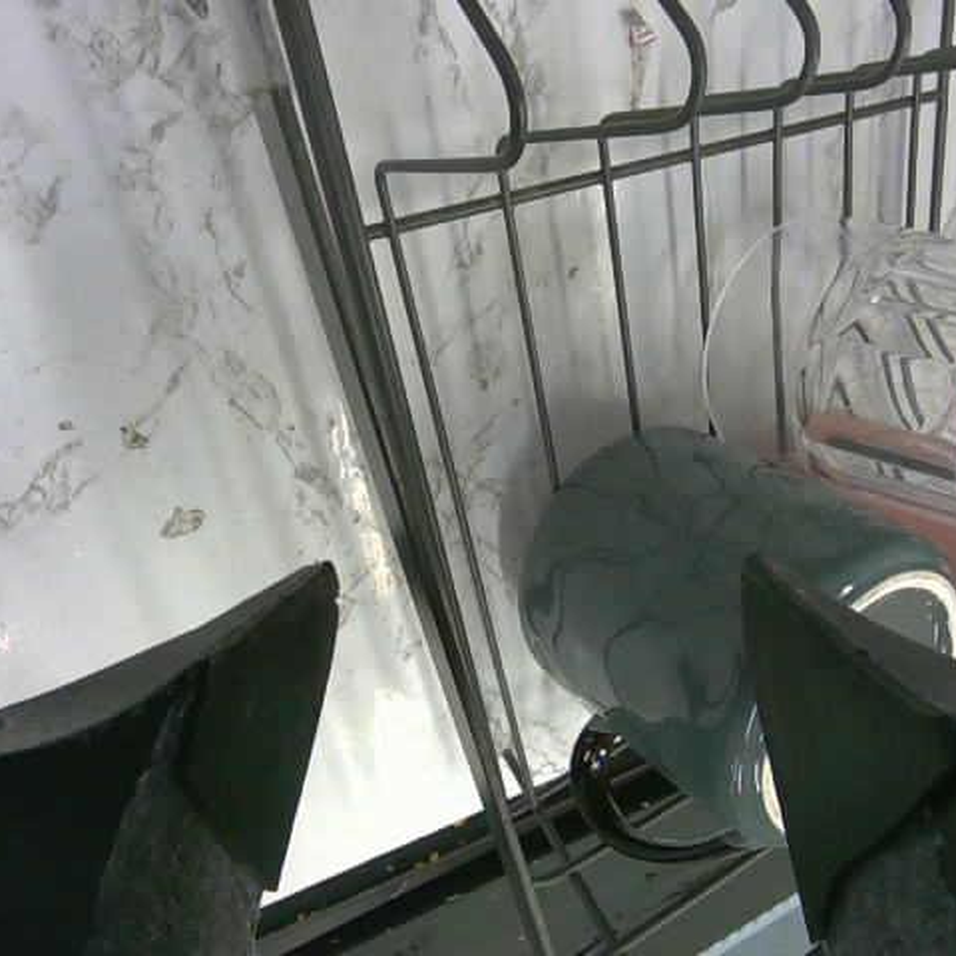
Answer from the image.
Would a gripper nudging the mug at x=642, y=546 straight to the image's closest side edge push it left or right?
Right.
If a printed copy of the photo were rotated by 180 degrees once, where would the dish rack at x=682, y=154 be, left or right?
Left.
